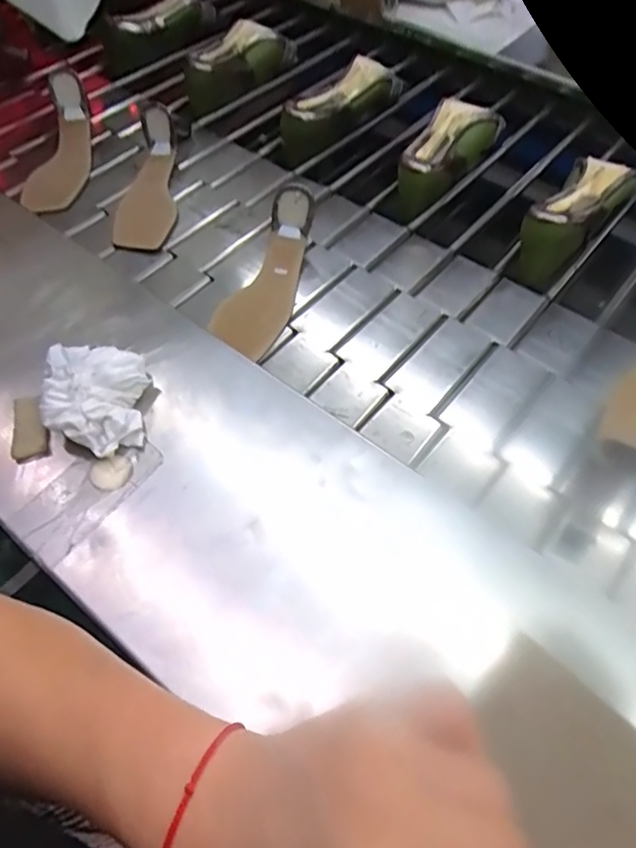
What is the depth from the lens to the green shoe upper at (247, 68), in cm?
89.4
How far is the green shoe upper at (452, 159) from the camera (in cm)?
73.1
